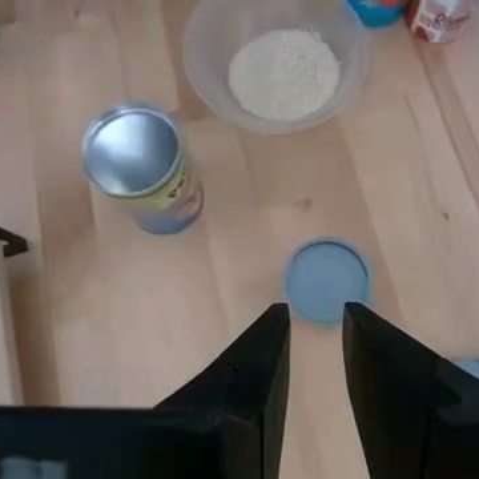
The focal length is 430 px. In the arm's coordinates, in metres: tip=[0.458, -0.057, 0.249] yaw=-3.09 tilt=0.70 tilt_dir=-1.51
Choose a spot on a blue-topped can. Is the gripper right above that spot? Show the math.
Blue-topped can: at (329, 281)
Going straight down, the gripper lands at: (291, 374)
Gap right in the image ~ 0.026 m
Gap up in the image ~ 0.062 m
Image right, in the arm's axes = (cos(yaw), sin(yaw)) = (cos(-3.09), sin(-3.09)) = (-0.999, -0.052)
Image up, in the arm's axes = (-sin(yaw), cos(yaw)) = (0.052, -0.999)
Move = gap right * image right + gap up * image up = 0.026 * (-0.999, -0.052) + 0.062 * (0.052, -0.999) = (-0.023, -0.063) m
Goal = tip + move = (0.458, -0.057) + (-0.023, -0.063) = (0.435, -0.120) m
Distance to move = sqrt((-0.023)**2 + (-0.063)**2) = 0.067 m
Lined up (within 0.02 m)? 0.067 >= 0.02, so no
